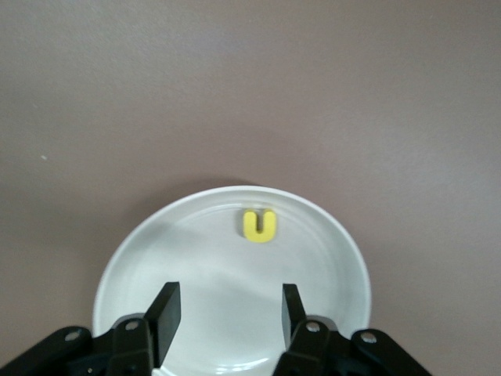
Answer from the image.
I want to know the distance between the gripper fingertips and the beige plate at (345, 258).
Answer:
0.104 m
